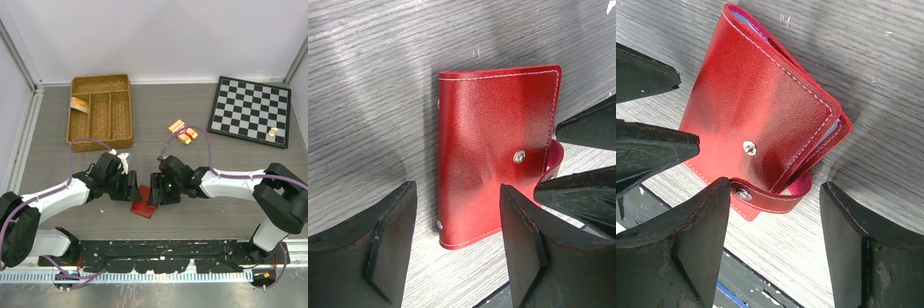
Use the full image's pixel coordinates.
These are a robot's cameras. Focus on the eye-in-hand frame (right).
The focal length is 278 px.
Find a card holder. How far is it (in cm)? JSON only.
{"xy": [760, 111], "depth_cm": 13.3}
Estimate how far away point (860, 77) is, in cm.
11.8
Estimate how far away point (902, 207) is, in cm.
13.5
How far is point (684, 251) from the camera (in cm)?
8.0
